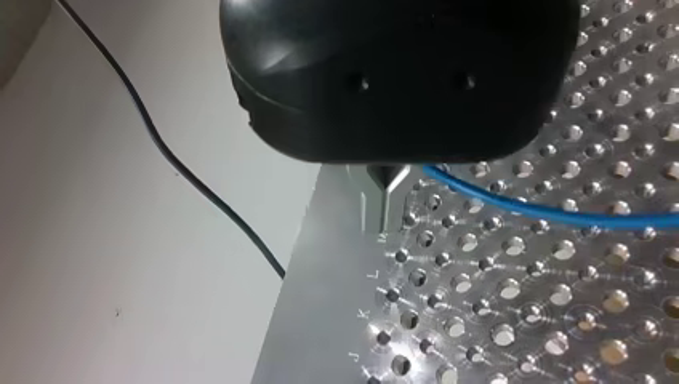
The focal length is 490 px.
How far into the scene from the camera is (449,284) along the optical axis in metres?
0.221

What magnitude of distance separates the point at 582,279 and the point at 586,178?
0.048 m

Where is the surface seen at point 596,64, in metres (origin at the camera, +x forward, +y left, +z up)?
(0.245, -0.126, 0.071)

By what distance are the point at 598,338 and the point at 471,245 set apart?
63 mm

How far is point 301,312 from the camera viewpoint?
24.3 centimetres

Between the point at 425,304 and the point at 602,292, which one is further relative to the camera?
the point at 425,304

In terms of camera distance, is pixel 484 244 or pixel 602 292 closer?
pixel 602 292

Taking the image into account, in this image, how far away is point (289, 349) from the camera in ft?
0.773

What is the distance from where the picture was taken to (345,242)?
0.828ft

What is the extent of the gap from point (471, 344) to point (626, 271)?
68 millimetres

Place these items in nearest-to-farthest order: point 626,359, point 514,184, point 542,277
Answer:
1. point 626,359
2. point 542,277
3. point 514,184

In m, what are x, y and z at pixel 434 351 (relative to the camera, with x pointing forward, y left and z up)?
(0.209, -0.038, -0.062)

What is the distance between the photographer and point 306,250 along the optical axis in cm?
25.9

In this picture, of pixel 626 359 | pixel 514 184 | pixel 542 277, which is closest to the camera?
pixel 626 359

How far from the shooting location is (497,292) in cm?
21.1

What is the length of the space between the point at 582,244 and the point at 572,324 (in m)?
0.035

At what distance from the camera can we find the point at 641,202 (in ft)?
0.673

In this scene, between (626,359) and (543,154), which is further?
(543,154)

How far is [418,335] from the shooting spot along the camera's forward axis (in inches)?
8.46

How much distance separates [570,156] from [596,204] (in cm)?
2.7

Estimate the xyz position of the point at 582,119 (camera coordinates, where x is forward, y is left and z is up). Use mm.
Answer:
(234, -113, 42)

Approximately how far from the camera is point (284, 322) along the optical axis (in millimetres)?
244
